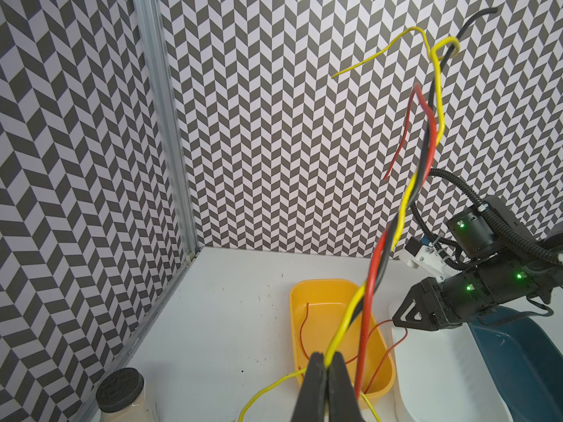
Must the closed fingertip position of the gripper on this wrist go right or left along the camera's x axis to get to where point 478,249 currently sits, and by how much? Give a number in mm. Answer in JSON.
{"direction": "right", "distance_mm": 249}

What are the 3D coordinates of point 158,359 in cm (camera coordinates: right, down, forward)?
(-21.0, 24.3, 43.1)

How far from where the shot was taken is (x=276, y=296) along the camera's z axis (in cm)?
57.0

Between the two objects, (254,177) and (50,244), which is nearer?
(50,244)

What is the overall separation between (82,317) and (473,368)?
685 mm

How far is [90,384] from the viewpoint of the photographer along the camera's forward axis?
434 millimetres

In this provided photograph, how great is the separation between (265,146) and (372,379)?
52.0 centimetres

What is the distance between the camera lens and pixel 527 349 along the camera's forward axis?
41.4cm

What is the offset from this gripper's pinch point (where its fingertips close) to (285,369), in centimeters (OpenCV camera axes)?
(-0.8, 21.2, 32.6)

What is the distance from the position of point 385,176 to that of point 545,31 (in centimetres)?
40.4

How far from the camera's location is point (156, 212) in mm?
599

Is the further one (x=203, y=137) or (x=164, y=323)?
(x=203, y=137)

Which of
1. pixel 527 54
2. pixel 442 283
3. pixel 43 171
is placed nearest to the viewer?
pixel 442 283

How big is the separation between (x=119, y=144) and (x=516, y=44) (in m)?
0.800

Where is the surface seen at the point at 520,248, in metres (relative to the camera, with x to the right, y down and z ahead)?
(0.285, 0.040, 0.237)

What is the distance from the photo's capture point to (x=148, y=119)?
561 millimetres

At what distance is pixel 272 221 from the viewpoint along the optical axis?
70.3 cm

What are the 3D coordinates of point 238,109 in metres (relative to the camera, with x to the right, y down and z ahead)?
(-0.089, -0.212, 0.584)

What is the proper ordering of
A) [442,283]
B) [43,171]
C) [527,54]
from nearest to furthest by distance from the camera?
[442,283] < [43,171] < [527,54]

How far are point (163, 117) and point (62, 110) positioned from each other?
0.209 meters

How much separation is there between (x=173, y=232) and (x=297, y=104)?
0.441 m

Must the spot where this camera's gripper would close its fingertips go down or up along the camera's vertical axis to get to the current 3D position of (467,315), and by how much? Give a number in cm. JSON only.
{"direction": "down", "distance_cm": 7.8}

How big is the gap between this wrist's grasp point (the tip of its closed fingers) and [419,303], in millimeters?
320

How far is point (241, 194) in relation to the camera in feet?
2.221

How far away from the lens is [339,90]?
1.750ft

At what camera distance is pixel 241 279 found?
617mm

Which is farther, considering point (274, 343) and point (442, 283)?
point (274, 343)
